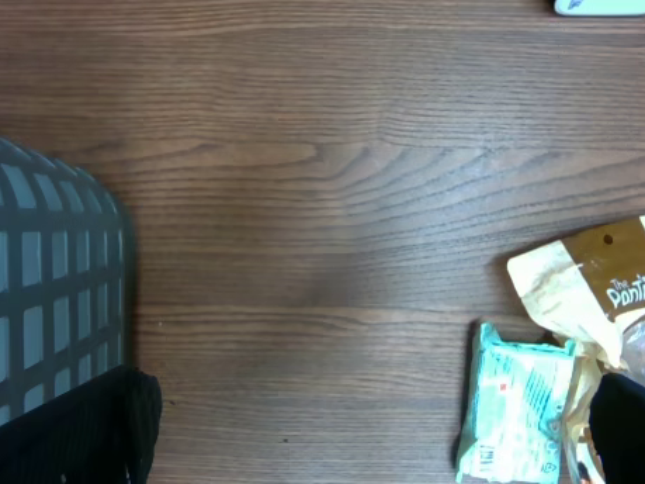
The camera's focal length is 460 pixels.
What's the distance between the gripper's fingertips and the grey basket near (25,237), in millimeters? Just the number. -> 184
